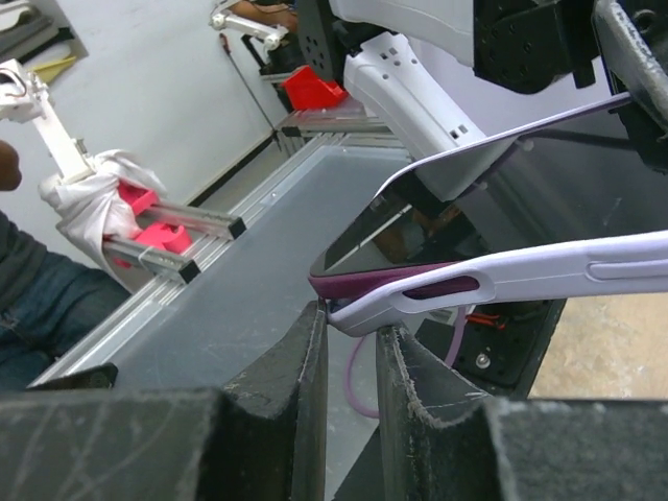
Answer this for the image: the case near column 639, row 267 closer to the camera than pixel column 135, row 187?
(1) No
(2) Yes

2

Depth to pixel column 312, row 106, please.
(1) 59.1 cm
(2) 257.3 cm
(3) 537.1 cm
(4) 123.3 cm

4

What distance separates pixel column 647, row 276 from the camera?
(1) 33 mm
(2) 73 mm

2

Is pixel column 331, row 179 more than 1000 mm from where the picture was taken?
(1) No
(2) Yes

1

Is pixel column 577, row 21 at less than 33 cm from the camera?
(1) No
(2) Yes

2

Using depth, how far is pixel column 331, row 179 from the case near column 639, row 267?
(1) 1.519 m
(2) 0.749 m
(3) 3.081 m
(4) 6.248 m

2

